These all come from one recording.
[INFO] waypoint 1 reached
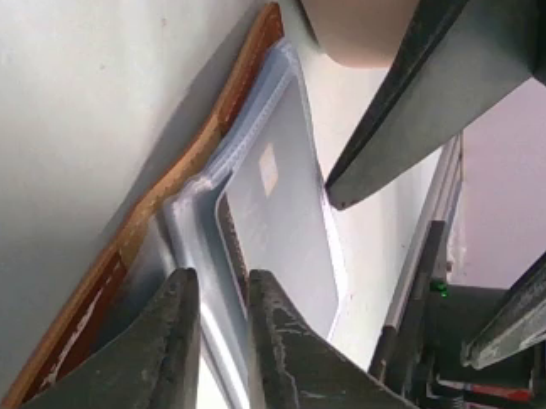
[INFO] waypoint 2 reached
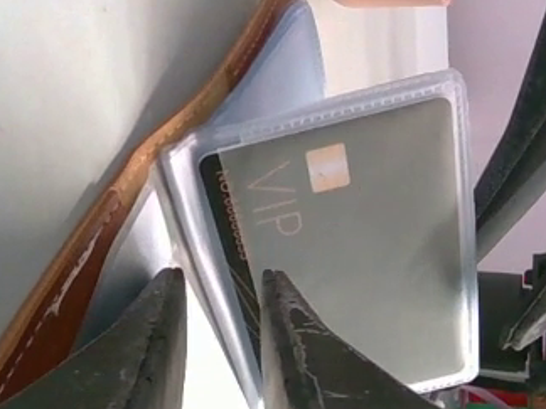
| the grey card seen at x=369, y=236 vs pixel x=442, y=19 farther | Pixel x=442, y=19. |
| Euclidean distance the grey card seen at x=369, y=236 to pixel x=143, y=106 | 2 in. |
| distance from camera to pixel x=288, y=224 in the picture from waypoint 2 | 6 in. |
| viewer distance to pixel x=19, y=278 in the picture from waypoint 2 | 4 in. |
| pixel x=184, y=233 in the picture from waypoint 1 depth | 6 in. |
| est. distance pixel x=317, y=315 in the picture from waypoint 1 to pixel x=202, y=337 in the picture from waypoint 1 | 3 in. |
